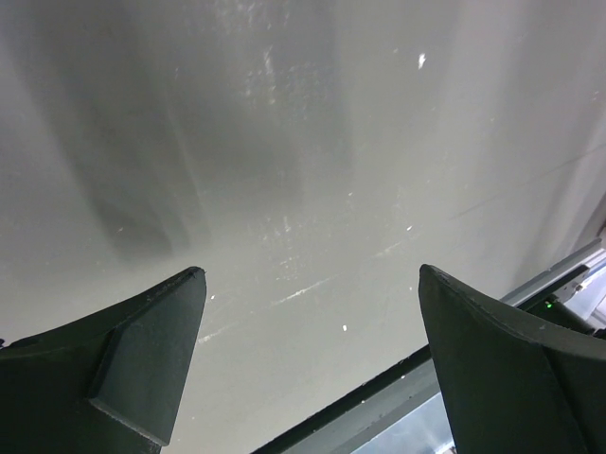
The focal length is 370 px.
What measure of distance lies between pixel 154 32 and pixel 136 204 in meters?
0.060

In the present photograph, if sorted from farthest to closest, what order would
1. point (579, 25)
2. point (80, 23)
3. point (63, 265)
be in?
point (579, 25), point (63, 265), point (80, 23)

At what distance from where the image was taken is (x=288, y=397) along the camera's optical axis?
294 millimetres

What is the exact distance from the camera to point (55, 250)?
0.131m

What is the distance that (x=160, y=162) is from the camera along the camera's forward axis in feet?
0.432

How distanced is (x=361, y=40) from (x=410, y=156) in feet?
0.241

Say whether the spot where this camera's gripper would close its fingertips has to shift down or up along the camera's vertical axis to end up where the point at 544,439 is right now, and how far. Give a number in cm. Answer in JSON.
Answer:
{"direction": "down", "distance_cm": 2.2}

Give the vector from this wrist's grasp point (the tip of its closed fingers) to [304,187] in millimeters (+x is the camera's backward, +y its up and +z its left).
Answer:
(-24, 38, 3)

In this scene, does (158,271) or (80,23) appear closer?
(80,23)

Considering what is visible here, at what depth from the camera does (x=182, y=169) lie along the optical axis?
0.138 meters

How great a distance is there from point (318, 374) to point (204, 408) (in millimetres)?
95

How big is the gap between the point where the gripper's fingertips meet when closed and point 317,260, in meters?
0.061

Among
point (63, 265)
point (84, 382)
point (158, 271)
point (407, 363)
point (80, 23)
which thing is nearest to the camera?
point (84, 382)

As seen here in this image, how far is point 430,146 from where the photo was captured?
7.93 inches

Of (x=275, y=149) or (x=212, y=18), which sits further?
(x=275, y=149)

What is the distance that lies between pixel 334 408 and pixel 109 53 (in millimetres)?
354

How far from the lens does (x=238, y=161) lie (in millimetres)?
148

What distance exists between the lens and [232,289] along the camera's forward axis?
0.190 meters

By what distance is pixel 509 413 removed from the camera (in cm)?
8.0

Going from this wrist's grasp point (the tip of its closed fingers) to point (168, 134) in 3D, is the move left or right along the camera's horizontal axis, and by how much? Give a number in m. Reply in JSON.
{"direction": "left", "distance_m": 0.049}

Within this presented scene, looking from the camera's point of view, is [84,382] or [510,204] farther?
[510,204]

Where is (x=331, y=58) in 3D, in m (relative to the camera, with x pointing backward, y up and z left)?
(-0.141, 0.065, -0.009)

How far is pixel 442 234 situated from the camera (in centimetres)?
26.5

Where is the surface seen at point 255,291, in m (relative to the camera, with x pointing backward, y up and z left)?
(-0.199, -0.034, 0.028)

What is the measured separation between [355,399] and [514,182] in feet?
0.842

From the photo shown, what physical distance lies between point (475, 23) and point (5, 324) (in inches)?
9.16

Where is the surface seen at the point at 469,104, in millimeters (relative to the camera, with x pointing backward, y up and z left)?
(-198, 66, -87)
